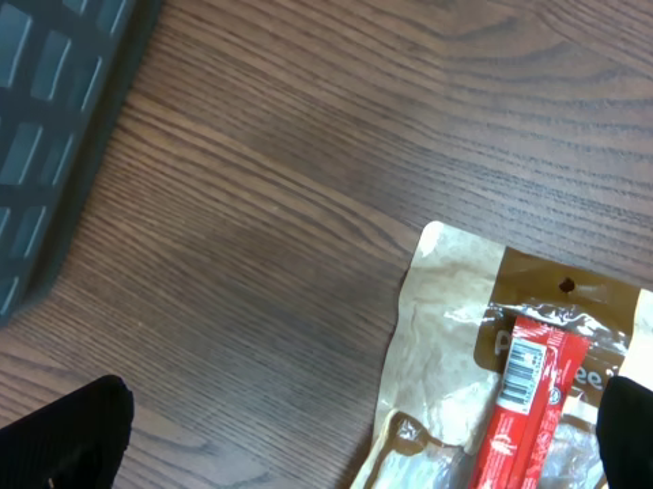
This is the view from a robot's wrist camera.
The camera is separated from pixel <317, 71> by 9in.
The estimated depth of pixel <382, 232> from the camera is 9in.
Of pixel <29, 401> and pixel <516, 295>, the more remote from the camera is pixel <29, 401>.
